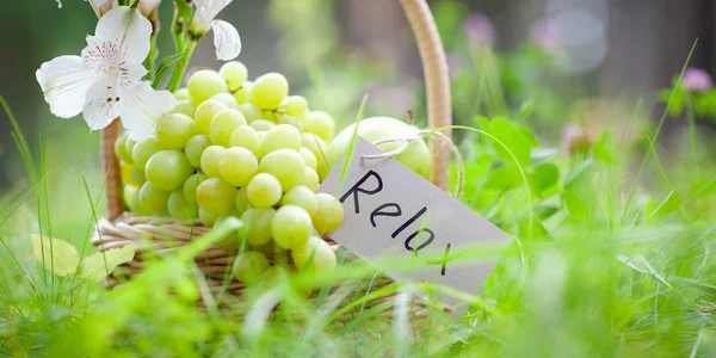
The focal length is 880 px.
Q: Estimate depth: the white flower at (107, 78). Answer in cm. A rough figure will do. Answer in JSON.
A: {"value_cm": 46}
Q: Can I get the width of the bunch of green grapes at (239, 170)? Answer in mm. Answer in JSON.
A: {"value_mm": 107}
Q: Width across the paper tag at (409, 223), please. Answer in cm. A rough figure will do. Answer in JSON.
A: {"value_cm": 5}
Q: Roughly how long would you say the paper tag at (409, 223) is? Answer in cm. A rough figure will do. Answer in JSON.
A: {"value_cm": 10}
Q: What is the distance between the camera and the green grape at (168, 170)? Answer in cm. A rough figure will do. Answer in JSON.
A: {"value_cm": 47}
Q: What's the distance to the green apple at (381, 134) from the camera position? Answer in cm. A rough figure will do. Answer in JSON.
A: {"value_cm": 51}
